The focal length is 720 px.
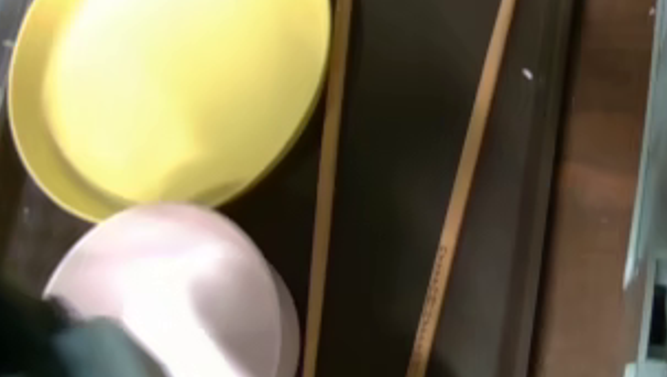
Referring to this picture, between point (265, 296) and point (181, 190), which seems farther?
point (181, 190)

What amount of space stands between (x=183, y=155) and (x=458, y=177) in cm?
14.6

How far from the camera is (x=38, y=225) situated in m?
0.408

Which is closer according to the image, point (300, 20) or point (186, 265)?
point (186, 265)

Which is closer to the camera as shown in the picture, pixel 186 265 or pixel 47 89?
pixel 186 265

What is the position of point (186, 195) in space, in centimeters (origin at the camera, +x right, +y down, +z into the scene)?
(-7.2, 0.4, 37.4)

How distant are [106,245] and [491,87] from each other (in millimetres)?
189

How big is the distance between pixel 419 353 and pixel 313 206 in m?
0.088

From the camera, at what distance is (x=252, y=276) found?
29.9 cm

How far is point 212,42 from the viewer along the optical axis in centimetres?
39.7

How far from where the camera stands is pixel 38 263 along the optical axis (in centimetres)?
40.2

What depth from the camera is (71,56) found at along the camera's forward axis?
16.73 inches

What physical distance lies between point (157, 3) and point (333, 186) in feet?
0.514

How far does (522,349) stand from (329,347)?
0.090 m

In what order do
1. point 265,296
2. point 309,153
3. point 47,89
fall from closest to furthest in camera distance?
point 265,296 → point 309,153 → point 47,89

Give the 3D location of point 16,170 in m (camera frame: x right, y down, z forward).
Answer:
(-0.173, -0.009, 0.423)

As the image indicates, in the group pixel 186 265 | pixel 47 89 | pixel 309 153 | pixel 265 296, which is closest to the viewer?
pixel 265 296

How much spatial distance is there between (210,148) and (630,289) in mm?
219

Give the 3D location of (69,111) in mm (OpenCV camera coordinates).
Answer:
(-142, -41, 416)

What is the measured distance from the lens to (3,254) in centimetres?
41.1

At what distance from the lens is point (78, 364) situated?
0.510 feet

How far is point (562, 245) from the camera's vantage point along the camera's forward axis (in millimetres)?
302

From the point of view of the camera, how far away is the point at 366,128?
35.1cm
